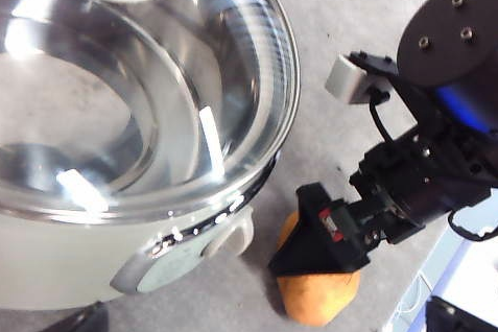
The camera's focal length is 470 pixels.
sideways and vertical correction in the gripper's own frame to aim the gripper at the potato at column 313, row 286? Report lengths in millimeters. 34 millimeters to the right / 96 millimeters down
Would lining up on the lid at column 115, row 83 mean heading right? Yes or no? no
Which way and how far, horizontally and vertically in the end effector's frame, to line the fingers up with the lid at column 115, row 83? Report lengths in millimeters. 110 millimeters to the left / 43 millimeters up
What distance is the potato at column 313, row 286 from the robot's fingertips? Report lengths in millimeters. approximately 218 millimeters
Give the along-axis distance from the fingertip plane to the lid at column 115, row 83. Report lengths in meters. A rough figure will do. approximately 0.24 meters
